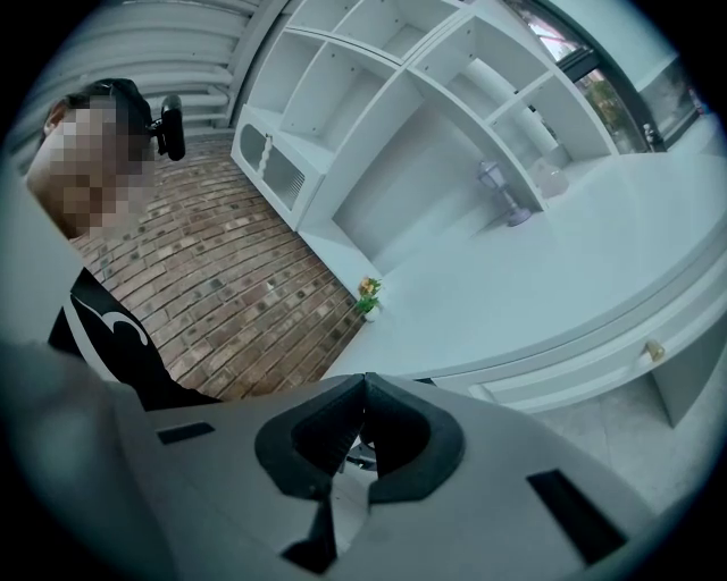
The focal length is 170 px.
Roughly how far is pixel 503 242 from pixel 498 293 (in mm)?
208

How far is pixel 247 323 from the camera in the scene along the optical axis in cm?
54.8

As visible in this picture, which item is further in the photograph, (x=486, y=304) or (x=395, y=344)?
(x=395, y=344)

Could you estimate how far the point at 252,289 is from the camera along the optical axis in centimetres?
61.5

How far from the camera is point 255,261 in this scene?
668mm

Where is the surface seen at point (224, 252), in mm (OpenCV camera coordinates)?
(-591, -155, 594)

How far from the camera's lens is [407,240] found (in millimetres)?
814

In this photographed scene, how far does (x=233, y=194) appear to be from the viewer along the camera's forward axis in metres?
0.721

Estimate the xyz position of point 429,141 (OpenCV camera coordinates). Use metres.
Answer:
(0.266, -0.610, 0.550)

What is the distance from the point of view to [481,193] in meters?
0.564

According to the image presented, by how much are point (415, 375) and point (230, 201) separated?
1.075m

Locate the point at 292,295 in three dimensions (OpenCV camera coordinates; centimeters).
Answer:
(-31.5, 2.7, 71.1)

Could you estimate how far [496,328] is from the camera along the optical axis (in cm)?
19.1

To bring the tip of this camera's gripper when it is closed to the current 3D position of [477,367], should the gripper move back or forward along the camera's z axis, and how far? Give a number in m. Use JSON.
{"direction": "forward", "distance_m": 0.074}

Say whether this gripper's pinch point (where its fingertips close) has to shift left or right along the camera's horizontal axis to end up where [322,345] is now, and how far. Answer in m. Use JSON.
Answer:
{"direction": "left", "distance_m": 0.174}

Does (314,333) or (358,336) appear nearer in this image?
(358,336)

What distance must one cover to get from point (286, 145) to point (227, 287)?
0.584m

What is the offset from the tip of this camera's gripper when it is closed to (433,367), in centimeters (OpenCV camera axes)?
(10.6, 6.0, 12.0)

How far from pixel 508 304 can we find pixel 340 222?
899 mm

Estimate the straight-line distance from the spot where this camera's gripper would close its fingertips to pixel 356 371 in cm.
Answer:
32.4

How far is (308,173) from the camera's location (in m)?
0.524

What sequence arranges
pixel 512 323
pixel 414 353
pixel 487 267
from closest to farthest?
pixel 512 323 → pixel 414 353 → pixel 487 267

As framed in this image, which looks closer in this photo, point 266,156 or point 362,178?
point 266,156

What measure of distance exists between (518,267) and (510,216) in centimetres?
24.5

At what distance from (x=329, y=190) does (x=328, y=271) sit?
1.351 ft

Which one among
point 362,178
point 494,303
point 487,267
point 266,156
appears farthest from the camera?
point 362,178

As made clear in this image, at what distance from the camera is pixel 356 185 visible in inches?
30.91
